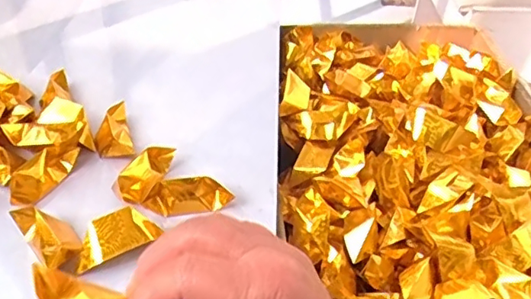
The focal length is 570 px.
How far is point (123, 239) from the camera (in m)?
0.408
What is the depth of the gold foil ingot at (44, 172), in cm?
47.5
